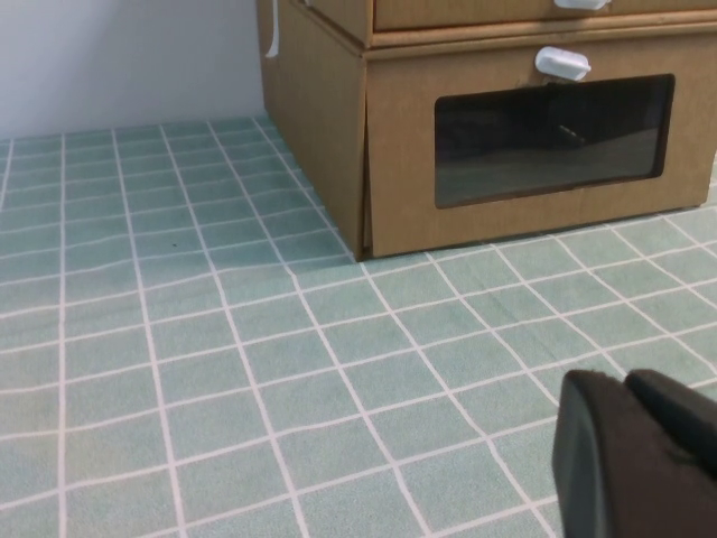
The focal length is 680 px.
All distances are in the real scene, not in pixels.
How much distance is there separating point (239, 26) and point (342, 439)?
0.43 meters

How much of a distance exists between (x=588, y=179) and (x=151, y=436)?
0.32 metres

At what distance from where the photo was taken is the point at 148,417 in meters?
0.32

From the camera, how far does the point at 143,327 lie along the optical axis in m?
0.38

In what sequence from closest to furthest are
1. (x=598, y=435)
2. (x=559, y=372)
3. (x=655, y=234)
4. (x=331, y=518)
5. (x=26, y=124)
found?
1. (x=598, y=435)
2. (x=331, y=518)
3. (x=559, y=372)
4. (x=655, y=234)
5. (x=26, y=124)

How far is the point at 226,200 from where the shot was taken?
502 millimetres

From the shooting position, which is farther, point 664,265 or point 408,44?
point 664,265

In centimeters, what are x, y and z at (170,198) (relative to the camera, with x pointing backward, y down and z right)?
(-50.3, -5.8, -13.3)

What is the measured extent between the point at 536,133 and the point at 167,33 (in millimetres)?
344

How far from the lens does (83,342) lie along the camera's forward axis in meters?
0.36

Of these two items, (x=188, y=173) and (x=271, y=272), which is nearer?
(x=271, y=272)

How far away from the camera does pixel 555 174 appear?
450 millimetres

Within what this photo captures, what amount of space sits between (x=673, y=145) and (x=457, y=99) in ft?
0.56

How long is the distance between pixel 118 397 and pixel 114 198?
0.21 meters

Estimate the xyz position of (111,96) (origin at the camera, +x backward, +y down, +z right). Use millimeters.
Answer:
(-607, -161, -213)

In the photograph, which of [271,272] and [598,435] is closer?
[598,435]

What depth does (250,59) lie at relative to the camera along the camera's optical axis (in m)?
0.63

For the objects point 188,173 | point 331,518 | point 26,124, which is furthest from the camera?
point 26,124

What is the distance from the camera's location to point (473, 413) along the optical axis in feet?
1.07

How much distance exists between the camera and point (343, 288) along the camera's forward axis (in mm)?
409

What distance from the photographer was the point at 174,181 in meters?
0.53

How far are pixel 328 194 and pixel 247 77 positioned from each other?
0.720 feet

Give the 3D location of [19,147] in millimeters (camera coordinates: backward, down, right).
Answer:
(-580, -111, -281)
